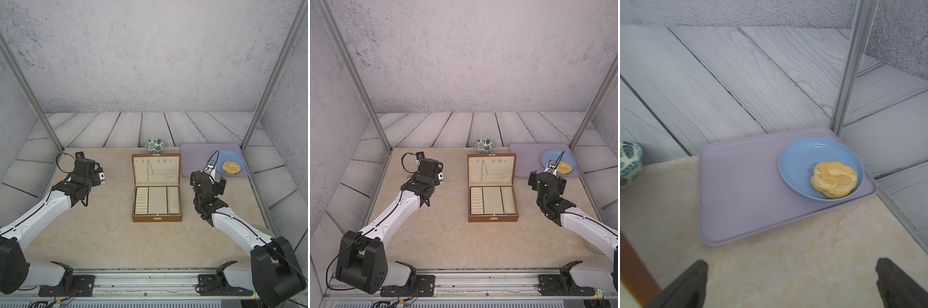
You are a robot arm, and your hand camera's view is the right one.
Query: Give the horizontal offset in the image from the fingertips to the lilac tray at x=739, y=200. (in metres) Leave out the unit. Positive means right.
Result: -0.105
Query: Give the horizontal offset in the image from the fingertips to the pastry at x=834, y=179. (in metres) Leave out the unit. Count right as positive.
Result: +0.085
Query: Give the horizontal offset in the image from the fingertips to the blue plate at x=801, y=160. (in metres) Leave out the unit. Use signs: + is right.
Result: +0.022
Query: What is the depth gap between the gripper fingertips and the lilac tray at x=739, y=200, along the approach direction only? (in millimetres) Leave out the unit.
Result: 214
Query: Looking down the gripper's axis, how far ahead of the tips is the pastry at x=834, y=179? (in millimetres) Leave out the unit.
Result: 236
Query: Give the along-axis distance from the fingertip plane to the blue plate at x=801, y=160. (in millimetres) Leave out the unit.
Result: 321
